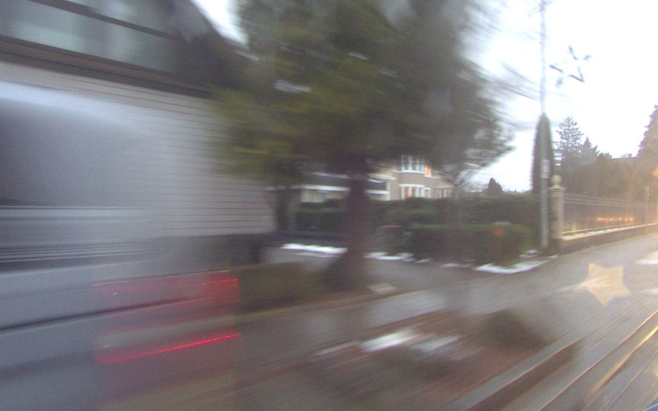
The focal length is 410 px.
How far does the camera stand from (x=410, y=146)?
575cm

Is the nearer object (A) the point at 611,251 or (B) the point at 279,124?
(B) the point at 279,124

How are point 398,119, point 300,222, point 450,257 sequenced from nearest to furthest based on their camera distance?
point 398,119 < point 450,257 < point 300,222

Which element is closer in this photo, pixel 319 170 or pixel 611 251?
pixel 319 170

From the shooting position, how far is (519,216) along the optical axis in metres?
14.5

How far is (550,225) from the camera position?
1388 cm

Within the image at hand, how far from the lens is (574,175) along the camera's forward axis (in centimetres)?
5191

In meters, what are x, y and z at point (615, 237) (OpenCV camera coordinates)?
(13.90, 1.49, 20.05)

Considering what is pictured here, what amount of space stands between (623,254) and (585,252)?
1120mm

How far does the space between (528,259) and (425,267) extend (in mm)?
4152

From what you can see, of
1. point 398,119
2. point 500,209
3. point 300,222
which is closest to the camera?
point 398,119

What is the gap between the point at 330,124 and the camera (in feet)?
16.5

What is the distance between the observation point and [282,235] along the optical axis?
66.2ft

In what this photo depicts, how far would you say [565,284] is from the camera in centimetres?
819

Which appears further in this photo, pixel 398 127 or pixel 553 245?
pixel 553 245

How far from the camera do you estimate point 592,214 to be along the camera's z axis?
17249 mm

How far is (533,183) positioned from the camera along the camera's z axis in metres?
17.0

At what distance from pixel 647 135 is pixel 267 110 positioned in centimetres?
6573

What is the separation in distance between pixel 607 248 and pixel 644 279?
23.5 feet

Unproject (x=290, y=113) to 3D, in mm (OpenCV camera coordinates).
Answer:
(-483, -1095, 5101)

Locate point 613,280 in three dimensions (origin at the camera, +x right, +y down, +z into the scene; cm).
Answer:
(609, 153, 881)

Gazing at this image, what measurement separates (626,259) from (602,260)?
4.23 feet

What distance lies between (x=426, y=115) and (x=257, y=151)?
2.32 metres
